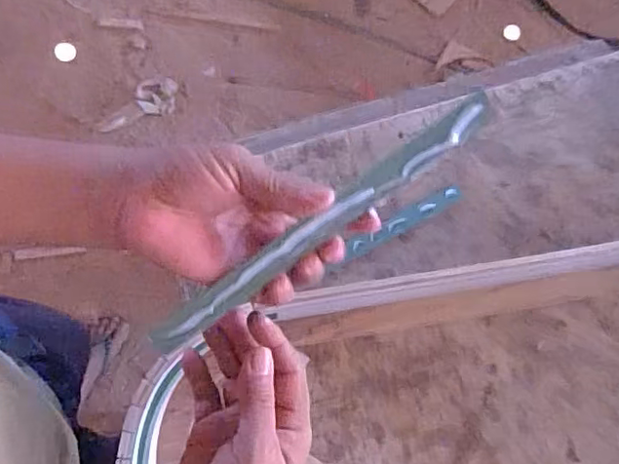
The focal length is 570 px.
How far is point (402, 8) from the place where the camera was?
1.586 m

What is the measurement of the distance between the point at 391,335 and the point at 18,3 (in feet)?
4.910

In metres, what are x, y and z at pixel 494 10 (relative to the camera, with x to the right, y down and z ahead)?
(0.486, -0.583, 1.540)

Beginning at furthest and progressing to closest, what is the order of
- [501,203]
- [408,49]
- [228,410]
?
[408,49] → [501,203] → [228,410]

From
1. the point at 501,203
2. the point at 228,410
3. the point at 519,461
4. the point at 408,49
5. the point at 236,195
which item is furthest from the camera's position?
the point at 408,49

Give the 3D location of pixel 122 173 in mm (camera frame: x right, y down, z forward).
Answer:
(-111, -35, 334)

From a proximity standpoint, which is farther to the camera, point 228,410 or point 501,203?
point 501,203

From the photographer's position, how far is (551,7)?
155.0 cm

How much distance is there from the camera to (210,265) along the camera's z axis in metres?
0.349

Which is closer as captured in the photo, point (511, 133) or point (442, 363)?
point (442, 363)

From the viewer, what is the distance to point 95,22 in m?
1.543

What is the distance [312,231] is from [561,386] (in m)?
0.375

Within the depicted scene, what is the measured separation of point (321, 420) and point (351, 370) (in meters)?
0.057

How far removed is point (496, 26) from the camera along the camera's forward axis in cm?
152.3

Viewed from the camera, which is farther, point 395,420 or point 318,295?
point 395,420

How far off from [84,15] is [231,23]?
39.9 cm

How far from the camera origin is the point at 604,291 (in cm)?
59.3

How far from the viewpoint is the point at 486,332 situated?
22.91 inches

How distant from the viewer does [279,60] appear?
1596mm

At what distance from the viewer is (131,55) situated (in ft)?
5.057

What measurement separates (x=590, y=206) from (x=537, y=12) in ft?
3.618

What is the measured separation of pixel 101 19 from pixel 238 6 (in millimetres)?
373

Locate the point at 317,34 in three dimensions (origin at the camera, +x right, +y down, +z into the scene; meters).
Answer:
(0.019, -0.546, 1.598)
